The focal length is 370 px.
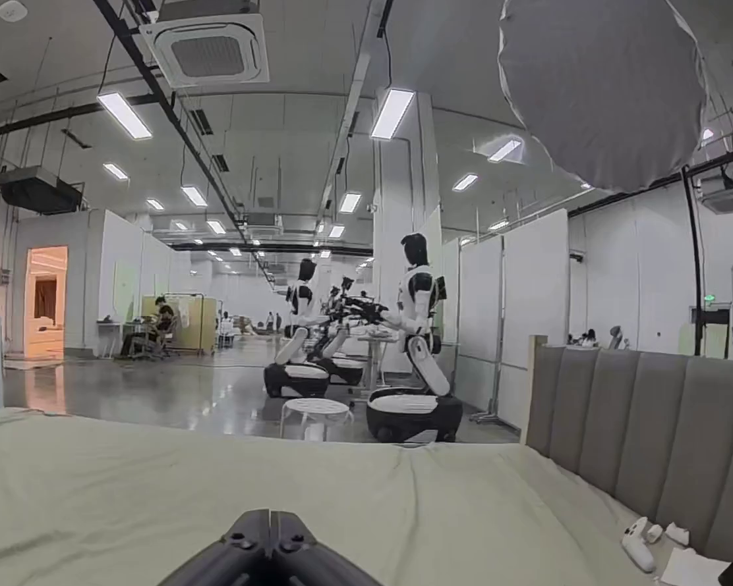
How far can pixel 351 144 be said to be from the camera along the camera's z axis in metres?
7.576

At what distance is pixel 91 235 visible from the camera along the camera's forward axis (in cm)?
614.5

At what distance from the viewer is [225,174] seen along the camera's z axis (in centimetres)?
895.7

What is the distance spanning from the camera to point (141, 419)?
2.707 meters

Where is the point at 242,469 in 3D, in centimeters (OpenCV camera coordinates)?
(-28.6, 42.2, 79.2)

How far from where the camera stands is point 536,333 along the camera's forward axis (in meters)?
2.961

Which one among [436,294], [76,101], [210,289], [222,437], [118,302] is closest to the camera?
[222,437]

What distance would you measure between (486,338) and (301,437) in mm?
2757

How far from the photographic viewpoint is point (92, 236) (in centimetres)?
615.2

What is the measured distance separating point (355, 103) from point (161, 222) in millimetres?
5454

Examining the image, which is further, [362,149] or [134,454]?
[362,149]

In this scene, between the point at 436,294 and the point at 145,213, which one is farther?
the point at 145,213

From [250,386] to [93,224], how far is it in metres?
4.968

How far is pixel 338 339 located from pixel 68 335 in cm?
555.5

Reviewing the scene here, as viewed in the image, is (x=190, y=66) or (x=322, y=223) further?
(x=322, y=223)

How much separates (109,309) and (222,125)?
184.38 inches

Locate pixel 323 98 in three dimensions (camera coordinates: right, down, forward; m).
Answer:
(-0.632, -3.837, 6.840)

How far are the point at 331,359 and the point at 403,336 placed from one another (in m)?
2.622

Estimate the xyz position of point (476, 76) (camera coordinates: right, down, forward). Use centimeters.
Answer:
(216.6, -386.9, 605.6)

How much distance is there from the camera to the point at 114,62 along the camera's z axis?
4459mm

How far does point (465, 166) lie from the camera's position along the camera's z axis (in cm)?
889.4

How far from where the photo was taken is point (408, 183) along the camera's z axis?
6740 millimetres

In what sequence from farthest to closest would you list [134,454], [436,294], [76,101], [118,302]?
[118,302] > [76,101] > [436,294] > [134,454]
